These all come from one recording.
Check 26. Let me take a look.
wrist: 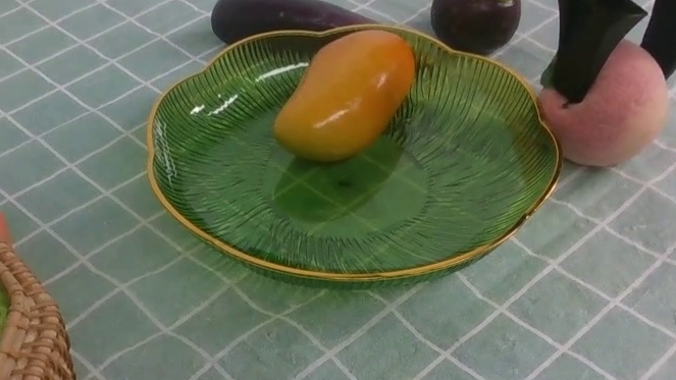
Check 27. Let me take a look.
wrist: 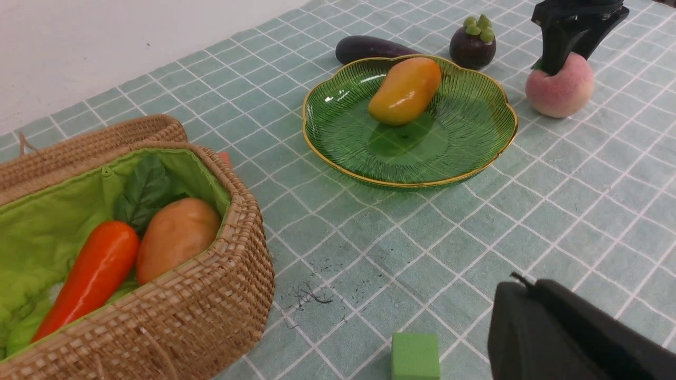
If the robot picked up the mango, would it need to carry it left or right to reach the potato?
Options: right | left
left
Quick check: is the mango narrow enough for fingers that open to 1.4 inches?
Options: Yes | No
No
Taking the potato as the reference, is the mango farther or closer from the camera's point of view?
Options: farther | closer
farther
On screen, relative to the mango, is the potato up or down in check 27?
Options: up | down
down
